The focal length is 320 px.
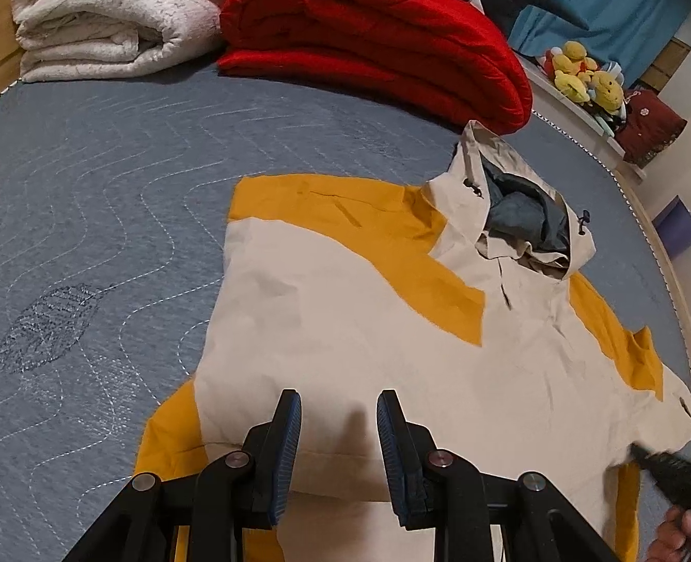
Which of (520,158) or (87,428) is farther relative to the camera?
(520,158)

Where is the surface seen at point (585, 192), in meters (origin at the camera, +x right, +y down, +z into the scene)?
(0.654, -0.261, 0.670)

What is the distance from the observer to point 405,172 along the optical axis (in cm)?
41.4

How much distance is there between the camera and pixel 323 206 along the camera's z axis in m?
0.31

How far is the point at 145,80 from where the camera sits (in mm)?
403

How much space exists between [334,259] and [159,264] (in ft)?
0.50

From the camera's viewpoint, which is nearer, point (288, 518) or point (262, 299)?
point (288, 518)

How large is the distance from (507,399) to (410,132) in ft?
1.41

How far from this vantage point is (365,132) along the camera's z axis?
446 millimetres

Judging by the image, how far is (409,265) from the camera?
0.894 feet

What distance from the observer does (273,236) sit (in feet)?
0.79

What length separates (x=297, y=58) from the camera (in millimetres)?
438

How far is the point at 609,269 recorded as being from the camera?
0.50 metres

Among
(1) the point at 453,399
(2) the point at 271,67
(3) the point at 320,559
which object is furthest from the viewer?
(2) the point at 271,67

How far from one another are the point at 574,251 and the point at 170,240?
455 mm

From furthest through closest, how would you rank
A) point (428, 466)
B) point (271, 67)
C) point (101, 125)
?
point (271, 67) > point (101, 125) > point (428, 466)

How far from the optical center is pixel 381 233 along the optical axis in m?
0.31

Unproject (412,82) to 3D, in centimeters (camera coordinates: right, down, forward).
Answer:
(11.7, -34.9, 47.3)

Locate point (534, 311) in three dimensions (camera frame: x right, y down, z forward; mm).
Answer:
(223, 31, 328)

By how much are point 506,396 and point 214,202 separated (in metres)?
0.34

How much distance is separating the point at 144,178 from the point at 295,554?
1.227 feet

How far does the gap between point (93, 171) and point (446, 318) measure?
0.42 m

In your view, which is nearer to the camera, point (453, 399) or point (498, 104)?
point (453, 399)
